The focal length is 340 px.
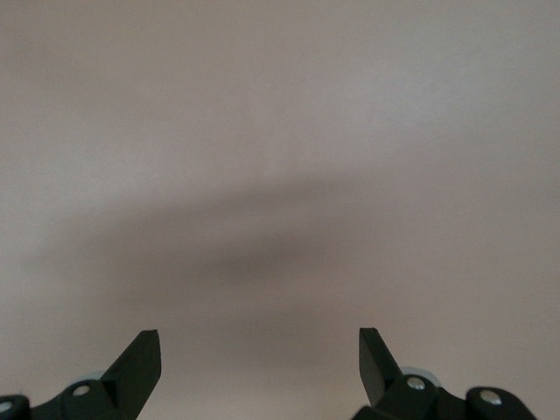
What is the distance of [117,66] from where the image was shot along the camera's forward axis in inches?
19.28

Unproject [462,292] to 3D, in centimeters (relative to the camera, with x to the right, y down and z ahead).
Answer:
(25.2, 11.4, 46.9)

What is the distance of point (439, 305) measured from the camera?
0.479m

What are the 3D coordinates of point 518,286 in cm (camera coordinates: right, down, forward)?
(31.9, 10.2, 45.3)

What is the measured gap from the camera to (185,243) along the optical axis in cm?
52.1

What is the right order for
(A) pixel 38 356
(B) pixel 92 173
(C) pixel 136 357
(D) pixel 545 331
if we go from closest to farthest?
(C) pixel 136 357
(D) pixel 545 331
(B) pixel 92 173
(A) pixel 38 356

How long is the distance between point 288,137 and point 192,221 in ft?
0.622

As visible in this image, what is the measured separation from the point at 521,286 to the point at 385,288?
0.581 ft

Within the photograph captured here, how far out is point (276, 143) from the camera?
0.474 meters

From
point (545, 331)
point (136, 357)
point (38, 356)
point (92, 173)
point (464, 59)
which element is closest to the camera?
point (136, 357)

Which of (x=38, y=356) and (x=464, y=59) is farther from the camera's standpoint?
(x=38, y=356)

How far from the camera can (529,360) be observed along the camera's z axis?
1.544 ft

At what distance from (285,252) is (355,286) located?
114 mm

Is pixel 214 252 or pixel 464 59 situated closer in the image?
pixel 464 59

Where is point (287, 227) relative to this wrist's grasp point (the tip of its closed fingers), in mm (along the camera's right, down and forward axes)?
(18, -37, 333)

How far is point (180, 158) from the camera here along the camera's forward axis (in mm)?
493

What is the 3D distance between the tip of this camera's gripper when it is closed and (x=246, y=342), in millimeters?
415

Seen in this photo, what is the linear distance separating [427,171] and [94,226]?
508 mm

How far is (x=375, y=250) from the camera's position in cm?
47.9

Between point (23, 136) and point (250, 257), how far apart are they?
0.414 meters

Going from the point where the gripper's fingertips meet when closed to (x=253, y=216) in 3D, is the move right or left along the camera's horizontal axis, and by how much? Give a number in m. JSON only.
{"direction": "left", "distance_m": 0.032}

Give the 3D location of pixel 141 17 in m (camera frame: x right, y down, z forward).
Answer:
(-0.197, -0.270, 0.469)

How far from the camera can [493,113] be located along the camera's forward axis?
41.2 cm

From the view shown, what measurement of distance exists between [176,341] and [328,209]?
33.8 centimetres

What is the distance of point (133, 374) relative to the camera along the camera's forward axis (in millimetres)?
123

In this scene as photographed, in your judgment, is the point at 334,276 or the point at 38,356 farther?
the point at 38,356

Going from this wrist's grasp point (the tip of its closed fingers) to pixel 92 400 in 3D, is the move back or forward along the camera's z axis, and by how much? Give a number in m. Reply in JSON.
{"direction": "back", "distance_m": 0.059}
